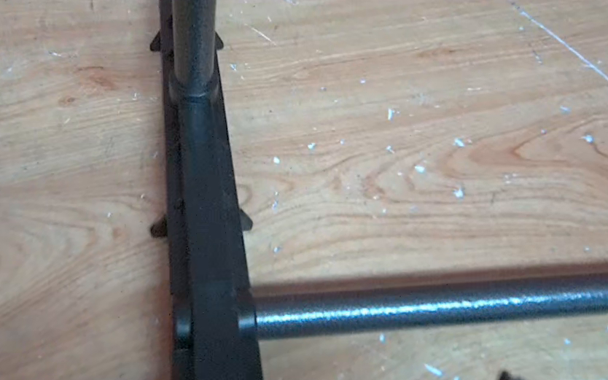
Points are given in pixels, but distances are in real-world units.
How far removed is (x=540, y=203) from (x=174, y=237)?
0.157 meters

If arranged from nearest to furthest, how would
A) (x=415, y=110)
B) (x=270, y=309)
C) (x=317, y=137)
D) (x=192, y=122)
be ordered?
(x=270, y=309)
(x=192, y=122)
(x=317, y=137)
(x=415, y=110)

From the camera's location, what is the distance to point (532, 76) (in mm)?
284

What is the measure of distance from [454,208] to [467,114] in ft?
0.192

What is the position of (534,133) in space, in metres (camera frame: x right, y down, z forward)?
(0.107, -0.027, 0.258)

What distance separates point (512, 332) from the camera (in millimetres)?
197

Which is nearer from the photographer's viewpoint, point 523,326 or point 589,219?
point 523,326

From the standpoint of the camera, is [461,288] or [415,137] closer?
[461,288]

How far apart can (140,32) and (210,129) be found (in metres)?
0.096

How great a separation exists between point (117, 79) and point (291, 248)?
0.119 metres

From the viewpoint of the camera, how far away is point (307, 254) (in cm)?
19.7

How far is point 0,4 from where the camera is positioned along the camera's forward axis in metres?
0.246

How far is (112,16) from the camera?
25.7 cm

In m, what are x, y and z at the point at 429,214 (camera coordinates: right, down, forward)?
(0.049, 0.008, 0.219)

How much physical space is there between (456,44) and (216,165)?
170mm

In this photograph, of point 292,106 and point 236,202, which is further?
point 292,106

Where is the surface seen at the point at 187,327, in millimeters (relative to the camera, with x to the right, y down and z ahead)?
(-37, 40, 156)

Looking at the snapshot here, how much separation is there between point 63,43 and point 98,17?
0.027 meters

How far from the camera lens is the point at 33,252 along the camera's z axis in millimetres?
174

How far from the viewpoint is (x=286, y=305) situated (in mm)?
172

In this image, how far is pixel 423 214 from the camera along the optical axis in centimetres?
21.9

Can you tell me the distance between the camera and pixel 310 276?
0.192 metres

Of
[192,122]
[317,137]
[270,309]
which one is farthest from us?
[317,137]
